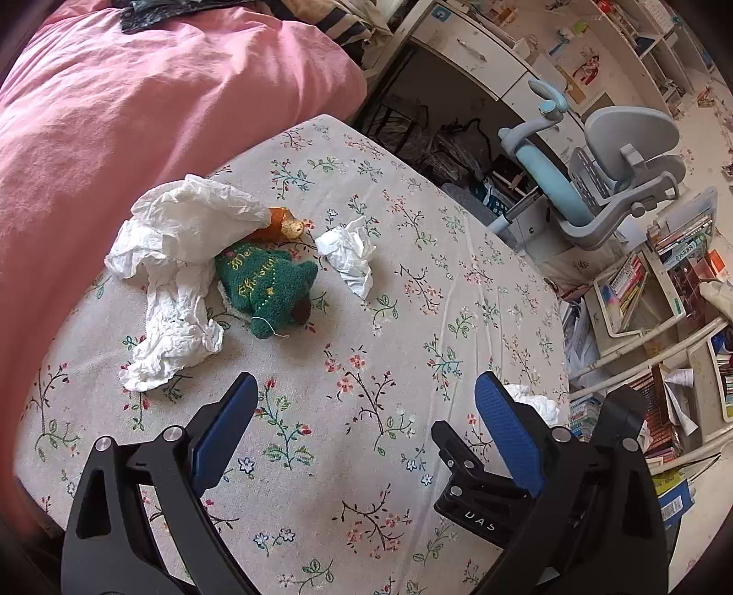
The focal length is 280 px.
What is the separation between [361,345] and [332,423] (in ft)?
0.189

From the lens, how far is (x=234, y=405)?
3.38 inches

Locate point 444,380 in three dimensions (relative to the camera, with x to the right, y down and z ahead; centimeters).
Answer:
(6.3, 6.6, 21.2)

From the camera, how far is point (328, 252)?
204 mm

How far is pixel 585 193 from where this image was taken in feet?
1.806

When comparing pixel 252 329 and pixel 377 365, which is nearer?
pixel 252 329

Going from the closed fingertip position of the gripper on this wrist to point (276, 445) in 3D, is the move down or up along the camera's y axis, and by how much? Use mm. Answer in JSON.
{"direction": "down", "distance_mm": 44}

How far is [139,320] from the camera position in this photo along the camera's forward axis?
11.9 centimetres

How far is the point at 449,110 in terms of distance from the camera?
1230 millimetres

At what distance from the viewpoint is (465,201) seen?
0.975 m

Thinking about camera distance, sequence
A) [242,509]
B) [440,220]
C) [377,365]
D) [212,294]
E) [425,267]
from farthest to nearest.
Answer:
1. [440,220]
2. [425,267]
3. [377,365]
4. [212,294]
5. [242,509]

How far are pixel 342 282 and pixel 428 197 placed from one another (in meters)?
0.196

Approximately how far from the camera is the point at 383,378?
18.6cm

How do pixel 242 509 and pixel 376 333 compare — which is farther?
pixel 376 333

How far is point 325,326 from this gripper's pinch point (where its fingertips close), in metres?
0.061

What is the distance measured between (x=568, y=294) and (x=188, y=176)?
1.088 metres

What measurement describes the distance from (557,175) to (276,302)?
0.746 m

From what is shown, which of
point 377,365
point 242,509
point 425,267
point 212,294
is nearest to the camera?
point 242,509

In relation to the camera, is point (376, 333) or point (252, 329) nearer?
point (252, 329)

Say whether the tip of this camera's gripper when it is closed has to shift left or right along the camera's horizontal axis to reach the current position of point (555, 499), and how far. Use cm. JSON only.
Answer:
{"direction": "right", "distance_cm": 4.5}

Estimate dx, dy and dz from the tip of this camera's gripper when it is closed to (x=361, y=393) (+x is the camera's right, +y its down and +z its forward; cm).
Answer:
(-0.2, 2.6, 4.1)

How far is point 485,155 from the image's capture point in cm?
132.2

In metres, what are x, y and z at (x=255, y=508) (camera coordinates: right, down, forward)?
(-0.056, 0.108, 0.106)

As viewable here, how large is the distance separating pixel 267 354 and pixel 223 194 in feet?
0.316

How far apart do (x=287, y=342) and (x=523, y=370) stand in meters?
0.255

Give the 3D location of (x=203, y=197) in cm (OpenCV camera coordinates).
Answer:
(-8.8, -5.4, 13.0)

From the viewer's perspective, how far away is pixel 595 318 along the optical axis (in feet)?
2.303
